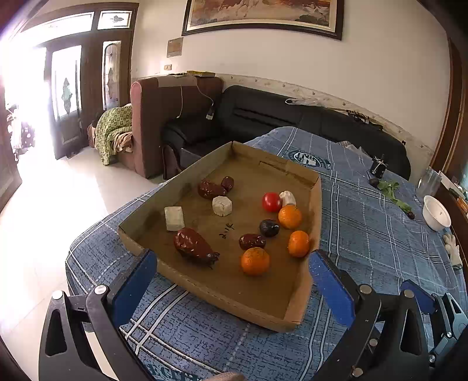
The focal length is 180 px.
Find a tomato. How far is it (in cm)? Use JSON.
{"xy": [270, 201], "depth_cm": 26.2}
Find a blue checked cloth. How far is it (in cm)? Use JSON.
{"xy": [181, 336], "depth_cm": 11.2}
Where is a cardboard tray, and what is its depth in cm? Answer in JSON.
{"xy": [273, 300], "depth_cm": 16.5}
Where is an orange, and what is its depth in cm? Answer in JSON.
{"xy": [256, 259], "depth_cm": 17.6}
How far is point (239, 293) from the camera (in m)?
0.168
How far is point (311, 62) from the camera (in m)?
1.170
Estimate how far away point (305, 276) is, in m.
0.171
